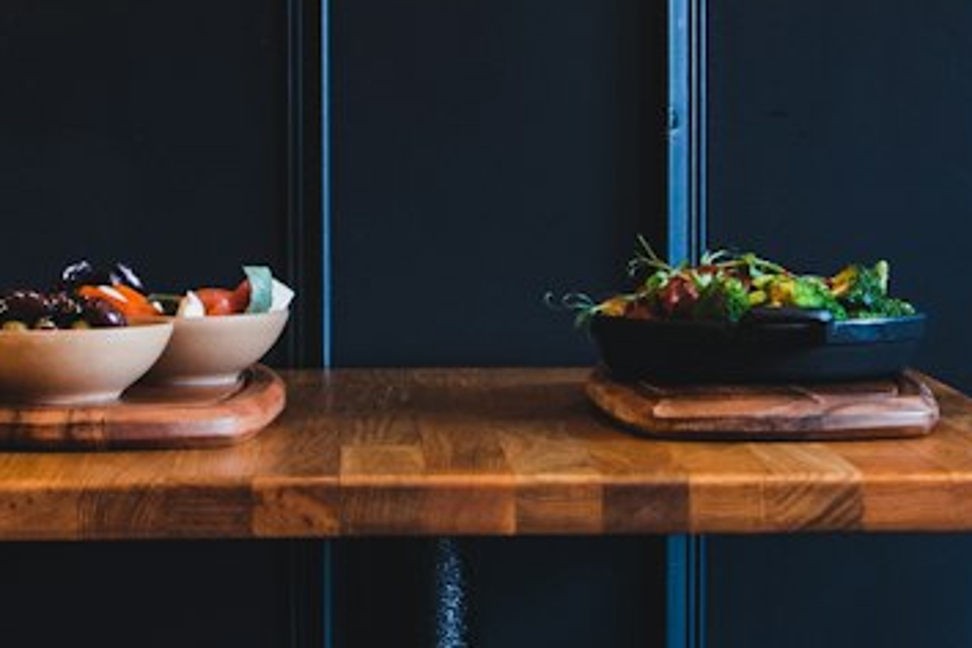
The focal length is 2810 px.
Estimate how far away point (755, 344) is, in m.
1.867
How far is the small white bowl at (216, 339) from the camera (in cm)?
186.6
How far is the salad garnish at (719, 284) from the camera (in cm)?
188.8
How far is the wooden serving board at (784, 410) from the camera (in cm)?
181.1
